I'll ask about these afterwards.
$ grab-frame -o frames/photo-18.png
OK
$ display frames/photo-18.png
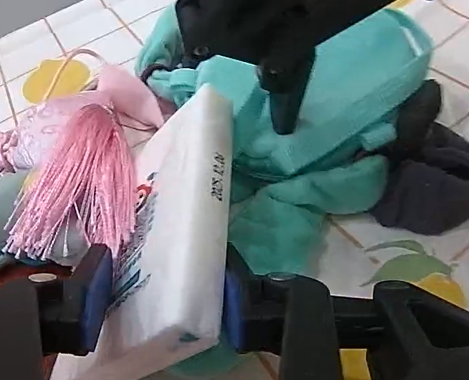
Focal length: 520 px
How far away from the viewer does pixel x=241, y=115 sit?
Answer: Depth: 18 cm.
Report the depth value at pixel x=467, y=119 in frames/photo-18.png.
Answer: I'd estimate 20 cm.
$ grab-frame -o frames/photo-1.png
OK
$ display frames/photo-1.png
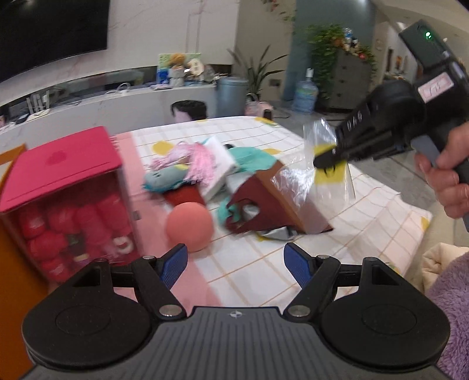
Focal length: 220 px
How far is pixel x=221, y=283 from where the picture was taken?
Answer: I'd say 20 cm.
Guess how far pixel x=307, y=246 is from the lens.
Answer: 25 cm from the camera.
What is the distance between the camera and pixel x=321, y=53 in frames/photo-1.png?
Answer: Estimated at 209 cm.
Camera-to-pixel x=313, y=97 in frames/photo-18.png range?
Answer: 18 cm or so.
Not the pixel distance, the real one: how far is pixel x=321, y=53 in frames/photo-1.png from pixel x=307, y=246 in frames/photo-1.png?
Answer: approx 273 cm
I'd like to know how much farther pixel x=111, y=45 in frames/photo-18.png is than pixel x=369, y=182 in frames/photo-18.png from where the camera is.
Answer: Roughly 17 cm.
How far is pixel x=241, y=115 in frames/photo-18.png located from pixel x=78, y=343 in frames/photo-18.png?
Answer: Somewhere around 11 cm.
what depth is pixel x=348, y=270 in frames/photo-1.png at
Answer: It's roughly 9 cm from the lens.
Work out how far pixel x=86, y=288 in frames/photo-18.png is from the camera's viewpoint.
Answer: I'd estimate 10 cm.
